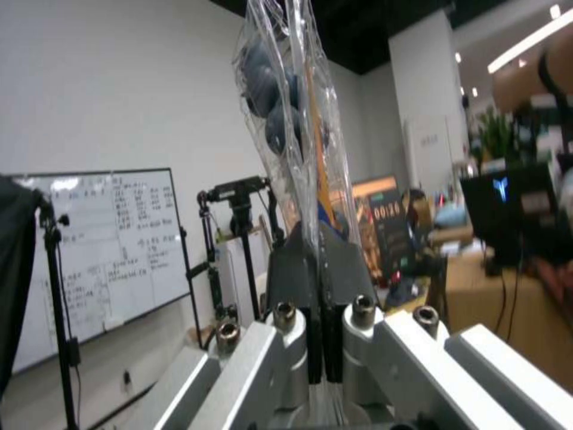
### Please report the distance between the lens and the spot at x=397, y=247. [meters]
Approximately 1.29 m

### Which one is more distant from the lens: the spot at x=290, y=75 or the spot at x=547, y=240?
The spot at x=547, y=240

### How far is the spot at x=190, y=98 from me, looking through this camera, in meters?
Approximately 2.59 m

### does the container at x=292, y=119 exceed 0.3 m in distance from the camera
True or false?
False

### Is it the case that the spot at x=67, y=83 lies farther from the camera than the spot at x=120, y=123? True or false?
False

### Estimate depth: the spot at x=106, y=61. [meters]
Approximately 2.05 m

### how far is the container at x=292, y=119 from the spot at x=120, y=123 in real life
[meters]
Approximately 2.37 m

